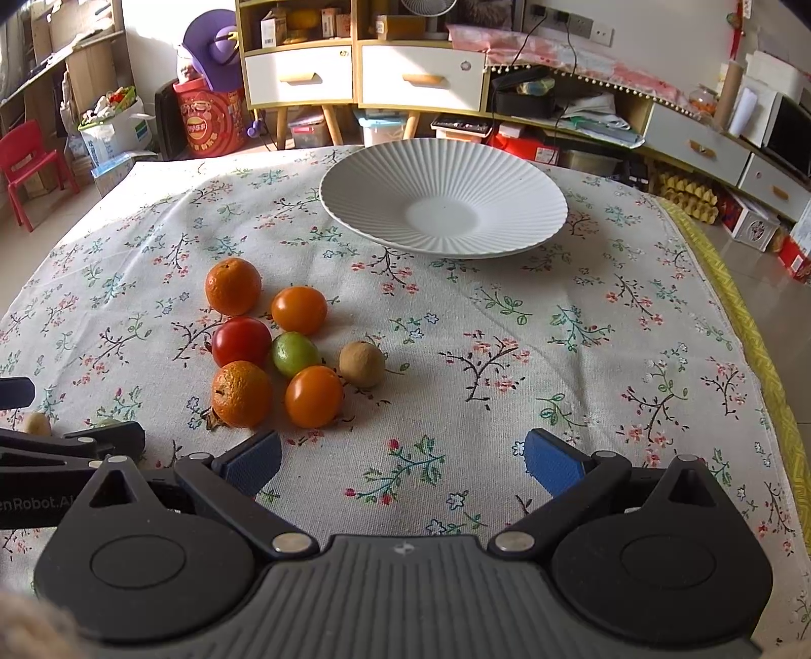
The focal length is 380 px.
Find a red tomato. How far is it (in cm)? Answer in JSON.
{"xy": [241, 341], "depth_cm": 20.8}
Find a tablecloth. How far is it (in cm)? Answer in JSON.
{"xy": [583, 365], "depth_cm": 22.3}
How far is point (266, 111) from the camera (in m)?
1.105
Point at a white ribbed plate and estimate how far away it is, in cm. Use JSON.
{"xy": [527, 203], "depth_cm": 31.1}
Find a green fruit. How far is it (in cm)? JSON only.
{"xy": [294, 354], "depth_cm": 20.9}
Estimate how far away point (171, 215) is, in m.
0.334
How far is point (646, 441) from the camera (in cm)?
18.8
